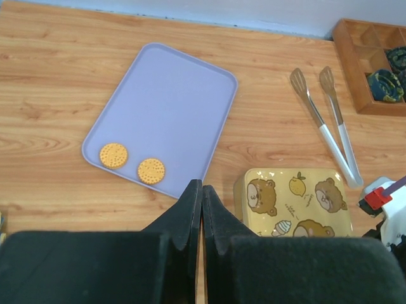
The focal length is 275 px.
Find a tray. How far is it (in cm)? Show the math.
Pixel: (173, 101)
Edges: (110, 98), (217, 141)
Span in pixels = sqrt((217 - 110)**2 + (141 - 98)**2) = 115 px
Physical span ~ 22.5 cm
Depth = focal length * physical span / span in pixels = 275 * 22.5 / 115 = 53.8 cm
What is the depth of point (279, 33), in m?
0.703
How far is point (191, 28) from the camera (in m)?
0.649
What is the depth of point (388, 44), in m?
0.757
